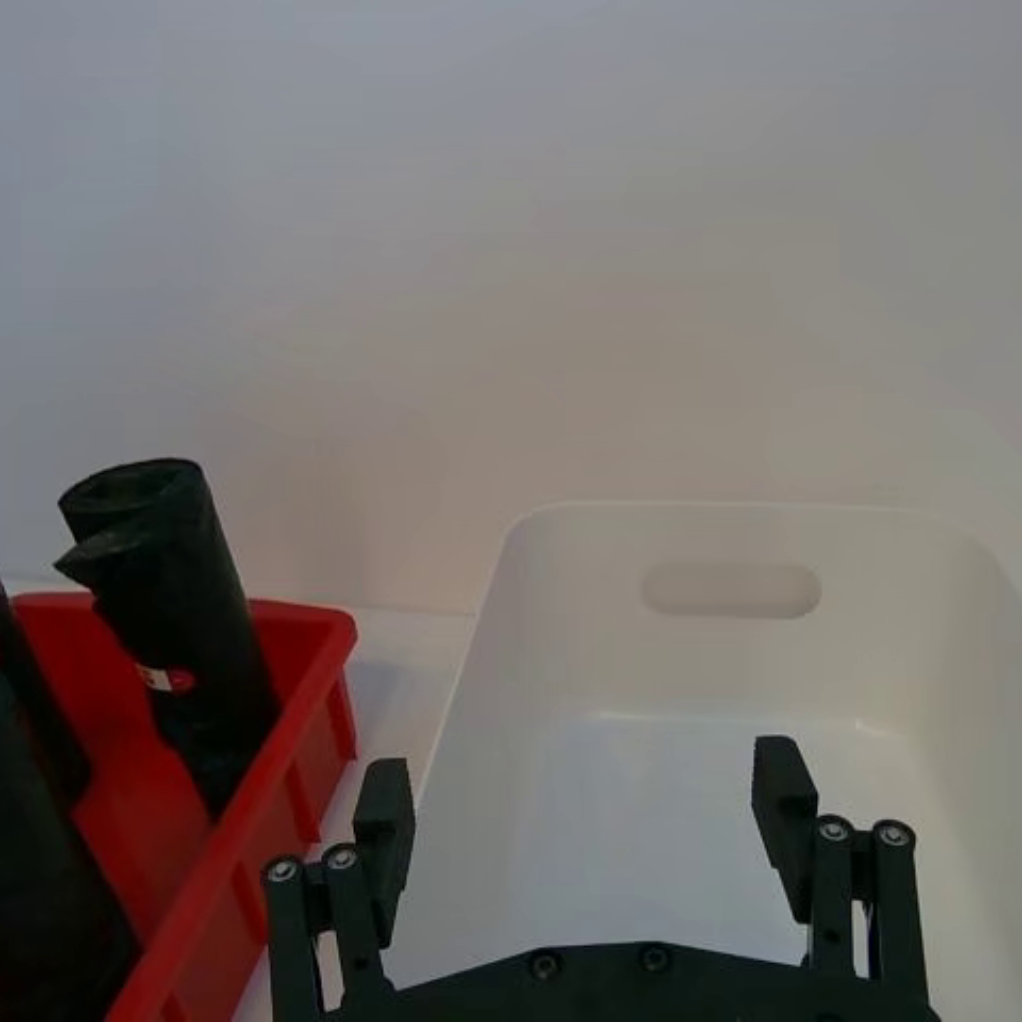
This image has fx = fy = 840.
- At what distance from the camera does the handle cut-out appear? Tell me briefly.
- Around 14.6 inches.
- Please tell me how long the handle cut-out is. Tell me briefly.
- Around 3.1 inches, longest side.
